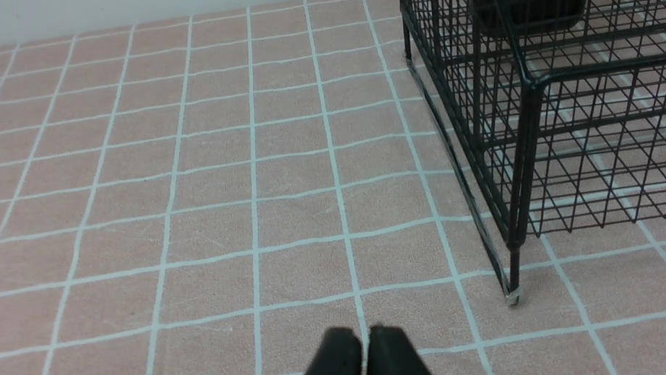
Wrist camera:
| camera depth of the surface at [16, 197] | 40 centimeters |
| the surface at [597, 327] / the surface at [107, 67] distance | 41 centimeters |
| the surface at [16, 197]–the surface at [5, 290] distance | 8 centimeters |
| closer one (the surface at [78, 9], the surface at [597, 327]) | the surface at [597, 327] |
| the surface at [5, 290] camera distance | 34 centimeters |
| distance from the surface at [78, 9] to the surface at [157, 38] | 7 centimeters |
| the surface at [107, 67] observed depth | 52 centimeters |
